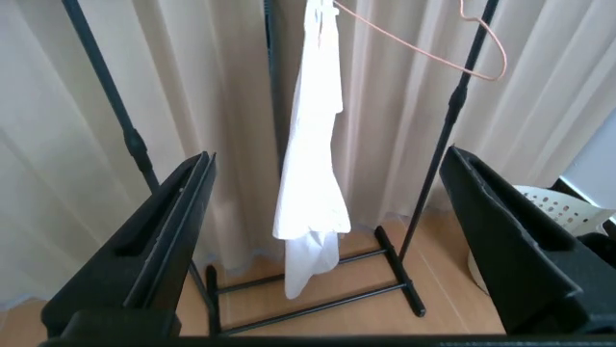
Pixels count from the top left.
Q1. The point at (274, 121) is how far from the camera?
A1. Approximately 931 mm.

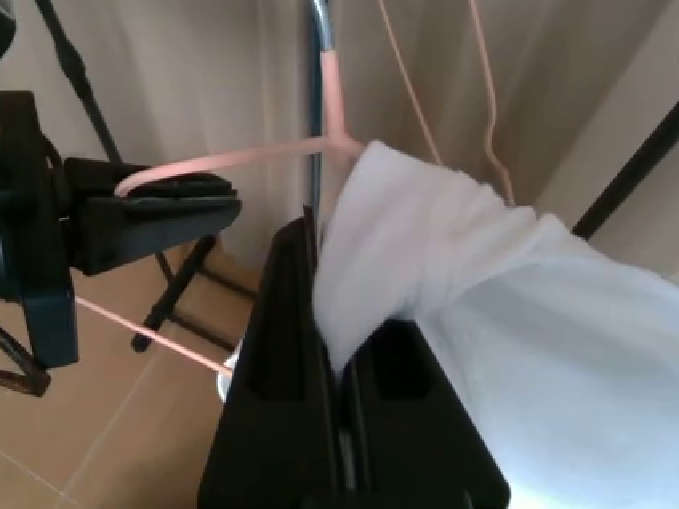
Q2. The point at (175, 472) is how far from the camera?
A2. Approximately 1205 mm.

